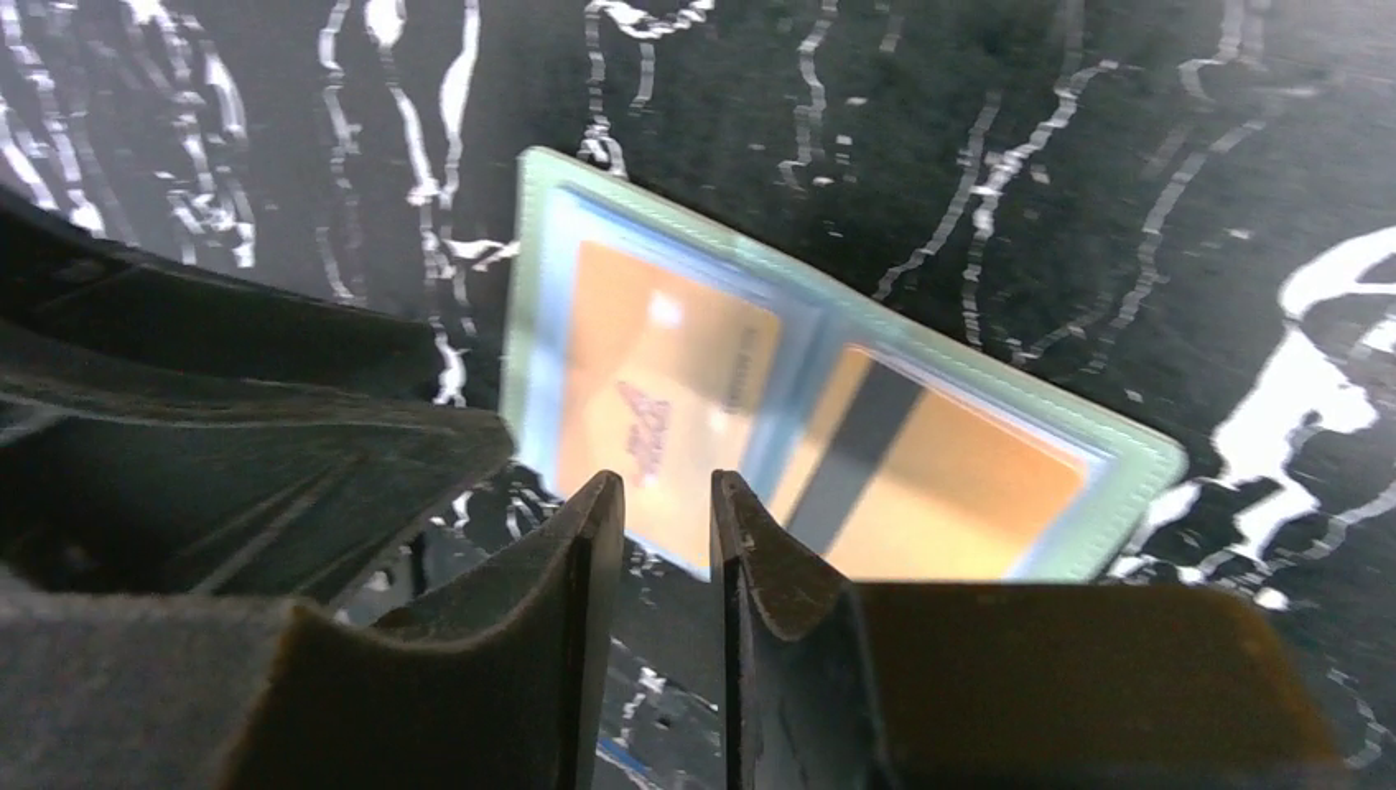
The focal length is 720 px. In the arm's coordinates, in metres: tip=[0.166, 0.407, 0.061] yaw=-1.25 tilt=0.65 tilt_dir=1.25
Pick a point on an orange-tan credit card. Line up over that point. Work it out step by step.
Orange-tan credit card: pixel (670, 346)
Where the gripper would land: (744, 410)
Gap right in the image ~ -0.021 m
Gap up in the image ~ 0.012 m
Image right, in the arm's axes = (cos(yaw), sin(yaw)) = (cos(-1.25), sin(-1.25)) = (0.315, -0.949)
Image up, in the arm's axes = (-sin(yaw), cos(yaw)) = (0.949, 0.315)
Move = gap right * image right + gap up * image up = -0.021 * (0.315, -0.949) + 0.012 * (0.949, 0.315) = (0.005, 0.024) m
New position = tip + move = (0.166, 0.407) + (0.005, 0.024) = (0.171, 0.431) m
Distance to move = sqrt(0.005**2 + 0.024**2) = 0.025 m
Already lined up (within 0.02 m)? 0.025 >= 0.02, so no
